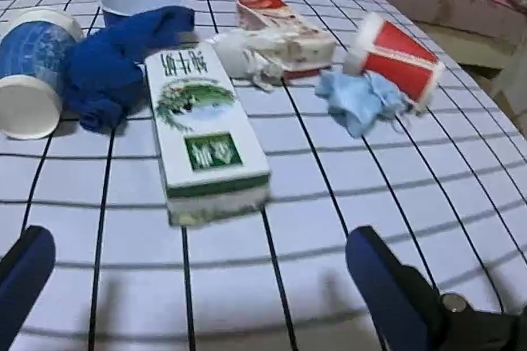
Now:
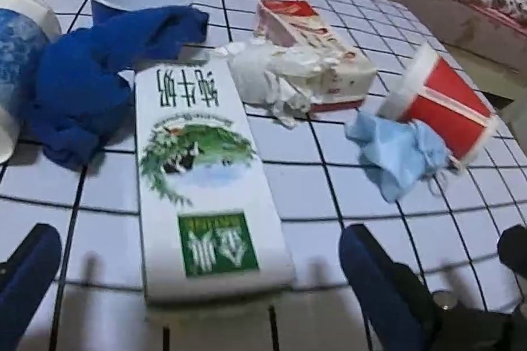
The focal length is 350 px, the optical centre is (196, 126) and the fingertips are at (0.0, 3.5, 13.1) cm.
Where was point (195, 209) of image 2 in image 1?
[195, 133]
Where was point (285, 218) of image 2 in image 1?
[268, 152]
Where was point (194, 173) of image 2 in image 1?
[193, 112]
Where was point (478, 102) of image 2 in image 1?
[424, 51]
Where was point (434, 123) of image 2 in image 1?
[386, 73]
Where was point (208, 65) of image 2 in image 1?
[198, 47]
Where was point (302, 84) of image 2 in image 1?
[272, 55]
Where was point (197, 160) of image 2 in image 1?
[195, 105]
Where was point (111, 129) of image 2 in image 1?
[131, 102]
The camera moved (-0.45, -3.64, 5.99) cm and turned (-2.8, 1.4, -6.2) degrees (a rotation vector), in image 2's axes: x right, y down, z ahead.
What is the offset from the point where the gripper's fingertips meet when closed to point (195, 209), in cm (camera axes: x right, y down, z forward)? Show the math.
Match in image 1: (195, 133)
Lens distortion: small
Without the rotation = (195, 133) rotated by (2.8, -1.4, 6.2) degrees = (187, 115)
Disparity in y = 115 − 209 = -94 px
Pixels from centre = 115 − 126 = -11 px
Depth = (focal length × move down − pixels from centre × move ahead) / disparity = (350 × (-3.64) − (-11) × 5.99) / (-94) = (-1274 − (-65.89)) / (-94) = -1208.11 / (-94) = 12.9 cm
Right of the camera = (x − centre x) × depth / focal length = (195 − 196) × 12.9 / 350 = 0.0 cm
Down from the camera = (y − centre y) × depth / focal length = (209 − 126) × 12.9 / 350 = 3.1 cm
Offset = (right, down, depth) − fingertips = (0.0, 3.1, 12.9) − (0.0, 3.5, 13.1) = (0.0, -0.4, -0.2) cm
Between the fingers? yes
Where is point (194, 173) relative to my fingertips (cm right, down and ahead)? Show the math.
Match in image 1: (193, 112)
Lens distortion: small
Without the rotation = (193, 112) rotated by (2.8, -1.4, 6.2) degrees = (187, 94)
Disparity in y = 94 − 173 = -79 px
Pixels from centre = 94 − 126 = -32 px
Depth = (focal length × move down − pixels from centre × move ahead) / disparity = (350 × (-3.64) − (-32) × 5.99) / (-79) = (-1274 − (-191.68)) / (-79) = -1082.32 / (-79) = 13.7 cm
Right of the camera = (x − centre x) × depth / focal length = (194 − 196) × 13.7 / 350 = -0.1 cm
Down from the camera = (y − centre y) × depth / focal length = (173 − 126) × 13.7 / 350 = 1.8 cm
Offset = (right, down, depth) − fingertips = (-0.1, 1.8, 13.7) − (0.0, 3.5, 13.1) = (-0.1, -1.7, 0.6) cm
Between the fingers? maybe
